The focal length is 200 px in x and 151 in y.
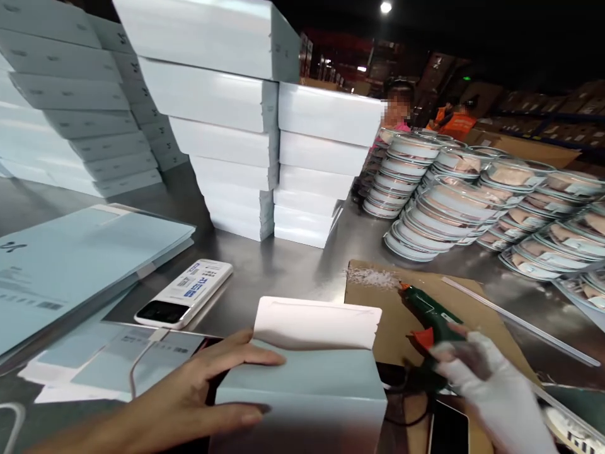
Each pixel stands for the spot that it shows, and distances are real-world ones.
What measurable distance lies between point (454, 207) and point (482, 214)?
5.6cm

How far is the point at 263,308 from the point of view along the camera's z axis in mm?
229

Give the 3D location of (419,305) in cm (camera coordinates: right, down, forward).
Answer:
(22.2, 19.8, 34.9)

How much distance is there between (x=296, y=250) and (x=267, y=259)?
0.287 feet

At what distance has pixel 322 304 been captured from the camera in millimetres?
220

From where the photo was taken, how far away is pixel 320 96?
0.811 ft

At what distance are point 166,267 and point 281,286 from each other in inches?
10.15

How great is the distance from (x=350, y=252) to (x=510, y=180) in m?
0.503

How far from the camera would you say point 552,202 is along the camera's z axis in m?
0.415

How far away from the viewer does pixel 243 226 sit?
1.650ft

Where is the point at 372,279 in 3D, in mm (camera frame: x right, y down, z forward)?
(158, 156, 425)

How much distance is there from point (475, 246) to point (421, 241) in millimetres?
336

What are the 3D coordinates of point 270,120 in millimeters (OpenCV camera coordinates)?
(-39, -186, 275)

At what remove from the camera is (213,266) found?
16.33 inches

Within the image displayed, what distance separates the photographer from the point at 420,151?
510mm

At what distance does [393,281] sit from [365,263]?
0.084 metres

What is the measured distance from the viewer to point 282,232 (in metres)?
0.679

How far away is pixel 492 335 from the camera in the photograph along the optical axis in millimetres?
324
